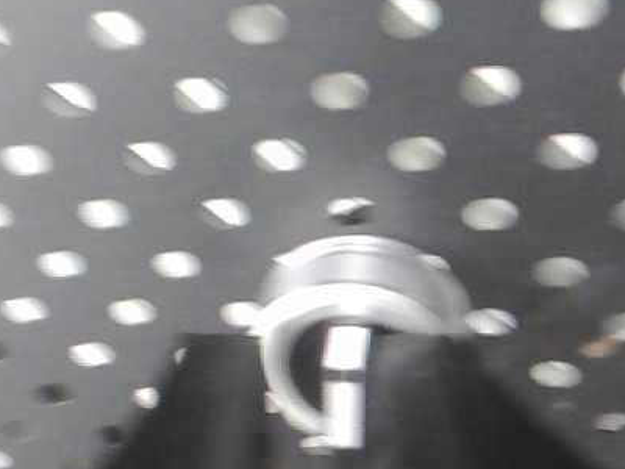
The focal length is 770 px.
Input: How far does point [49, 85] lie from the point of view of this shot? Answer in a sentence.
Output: The range from the camera to point [49, 85] is 13.1 cm.
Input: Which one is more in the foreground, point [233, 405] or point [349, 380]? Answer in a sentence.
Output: Of point [233, 405] and point [349, 380], the one in front from the camera's view is point [233, 405].
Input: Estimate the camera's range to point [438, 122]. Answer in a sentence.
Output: From the viewpoint of this photo, point [438, 122] is 12.3 cm away.
